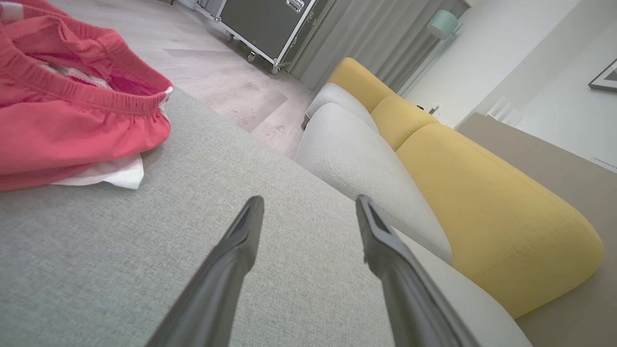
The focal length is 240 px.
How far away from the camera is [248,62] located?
239.0 cm

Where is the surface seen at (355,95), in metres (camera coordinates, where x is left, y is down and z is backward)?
(-0.540, -1.021, -2.701)

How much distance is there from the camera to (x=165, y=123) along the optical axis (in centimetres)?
24.2

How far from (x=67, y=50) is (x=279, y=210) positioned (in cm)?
23.7

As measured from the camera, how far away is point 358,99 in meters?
2.71

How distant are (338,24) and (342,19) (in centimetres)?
8.6

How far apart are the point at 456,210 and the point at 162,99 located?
1.03 metres

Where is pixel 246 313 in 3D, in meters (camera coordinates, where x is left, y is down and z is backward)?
(0.048, 0.100, -0.179)

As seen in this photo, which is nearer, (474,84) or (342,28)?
(474,84)

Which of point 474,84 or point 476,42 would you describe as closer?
point 474,84

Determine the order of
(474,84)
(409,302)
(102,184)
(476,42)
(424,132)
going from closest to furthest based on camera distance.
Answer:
(409,302), (102,184), (424,132), (474,84), (476,42)

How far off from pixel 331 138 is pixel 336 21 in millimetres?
3029

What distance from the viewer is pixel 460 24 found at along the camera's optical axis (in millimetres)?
2898

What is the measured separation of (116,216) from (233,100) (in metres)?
1.46

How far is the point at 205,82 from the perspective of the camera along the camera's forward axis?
1410 mm

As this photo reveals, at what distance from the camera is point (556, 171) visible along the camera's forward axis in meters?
0.98

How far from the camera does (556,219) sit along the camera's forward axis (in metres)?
0.65

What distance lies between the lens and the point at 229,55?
216.0cm

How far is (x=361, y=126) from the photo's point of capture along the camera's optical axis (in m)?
1.29

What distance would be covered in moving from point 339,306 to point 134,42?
1.65 meters

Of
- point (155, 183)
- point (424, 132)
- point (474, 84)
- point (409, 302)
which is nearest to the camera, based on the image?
point (409, 302)

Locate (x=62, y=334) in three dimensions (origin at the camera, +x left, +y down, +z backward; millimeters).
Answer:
(132, 81, -117)

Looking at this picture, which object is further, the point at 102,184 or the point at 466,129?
the point at 466,129
